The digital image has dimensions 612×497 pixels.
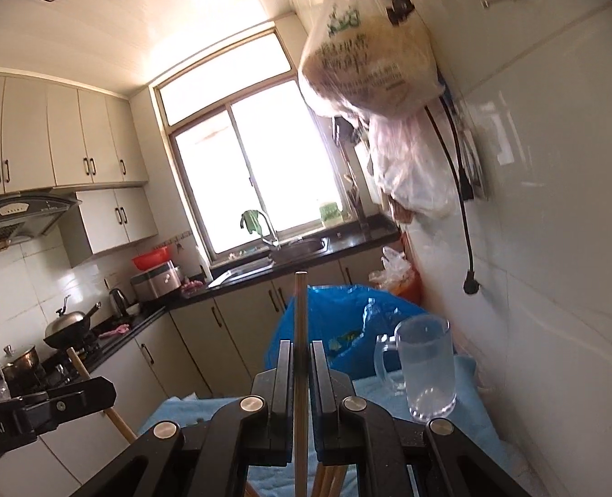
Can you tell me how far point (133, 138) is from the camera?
6.090 ft

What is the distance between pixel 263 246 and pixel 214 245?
0.42 meters

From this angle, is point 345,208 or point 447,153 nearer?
point 447,153

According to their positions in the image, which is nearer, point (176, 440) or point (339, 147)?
point (176, 440)

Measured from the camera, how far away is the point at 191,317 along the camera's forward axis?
61.10 inches

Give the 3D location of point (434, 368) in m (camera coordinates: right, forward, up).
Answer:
(0.173, 0.318, -0.155)

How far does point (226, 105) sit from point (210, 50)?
583 millimetres

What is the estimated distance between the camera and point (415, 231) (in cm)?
99.6

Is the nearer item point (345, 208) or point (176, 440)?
point (176, 440)

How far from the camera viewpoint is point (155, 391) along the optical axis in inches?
47.09

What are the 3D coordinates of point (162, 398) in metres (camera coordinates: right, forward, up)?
(-0.791, 1.228, -0.810)

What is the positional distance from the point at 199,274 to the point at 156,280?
554 mm

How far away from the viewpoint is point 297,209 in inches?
79.28

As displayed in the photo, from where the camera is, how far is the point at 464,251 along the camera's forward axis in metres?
0.56

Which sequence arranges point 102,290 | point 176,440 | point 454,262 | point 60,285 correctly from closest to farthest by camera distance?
point 176,440 < point 454,262 < point 60,285 < point 102,290

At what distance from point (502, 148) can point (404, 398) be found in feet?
1.38

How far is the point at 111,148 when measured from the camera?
1.58m

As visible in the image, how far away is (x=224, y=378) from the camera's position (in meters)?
1.63

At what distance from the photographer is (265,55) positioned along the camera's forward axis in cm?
180.9

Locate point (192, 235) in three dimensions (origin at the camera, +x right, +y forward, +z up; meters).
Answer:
(-0.873, 2.033, 0.112)

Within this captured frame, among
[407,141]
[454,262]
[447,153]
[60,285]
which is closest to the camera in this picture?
[447,153]

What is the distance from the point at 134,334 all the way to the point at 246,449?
1507 millimetres

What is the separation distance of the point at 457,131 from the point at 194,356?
181.1 centimetres
